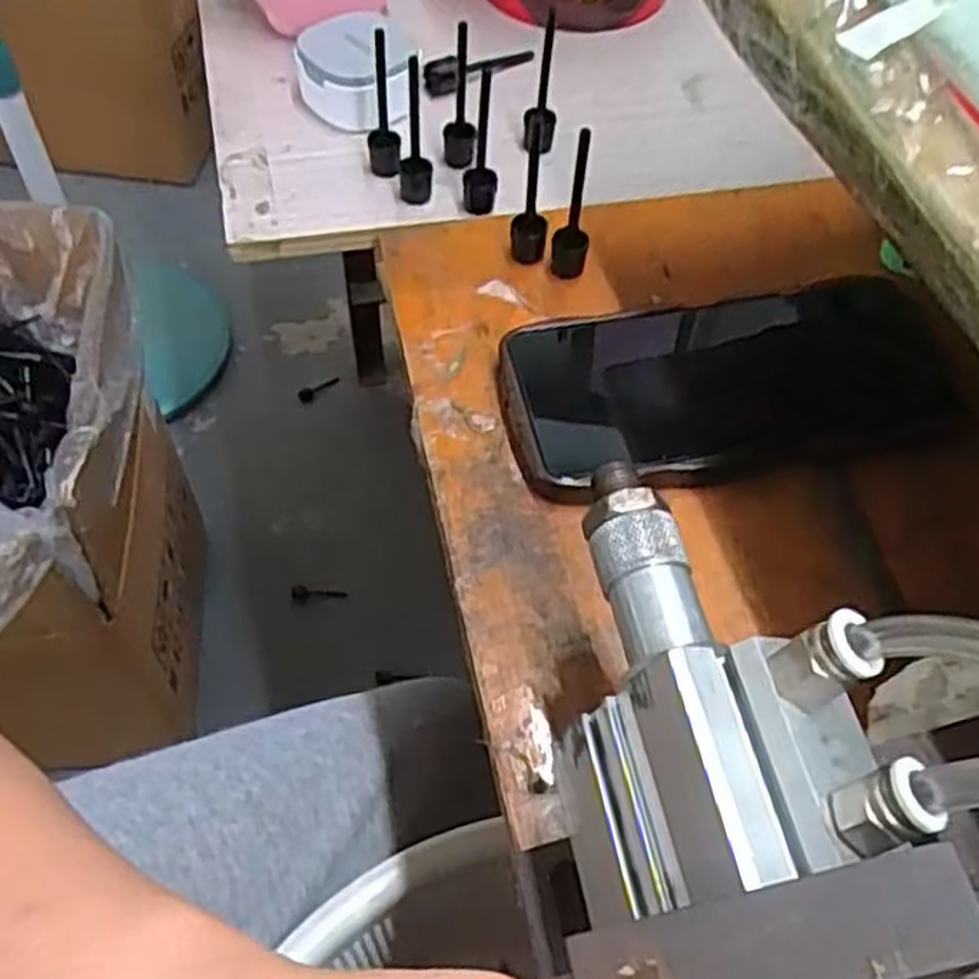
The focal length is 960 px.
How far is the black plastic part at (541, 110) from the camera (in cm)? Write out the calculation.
Opposite edges: (550, 11), (542, 155)
Physical size ≈ 6.5 cm
Apparent size = √((550 - 542)² + (155 - 11)²) = 144 px
Distance from the camera = focal length · physical size / apparent size = 960 · 6.5 / 144 = 43.3 cm
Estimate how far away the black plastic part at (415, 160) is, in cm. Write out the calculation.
Opposite edges: (416, 54), (416, 206)
Physical size ≈ 6.5 cm
Apparent size = 206 - 54 = 152 px
Distance from the camera = focal length · physical size / apparent size = 960 · 6.5 / 152 = 41.1 cm
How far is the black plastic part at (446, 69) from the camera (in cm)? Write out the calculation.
Opposite edges: (424, 88), (533, 51)
Physical size ≈ 5.8 cm
Apparent size = √((533 - 424)² + (88 - 51)²) = 115 px
Distance from the camera = focal length · physical size / apparent size = 960 · 5.8 / 115 = 48.4 cm
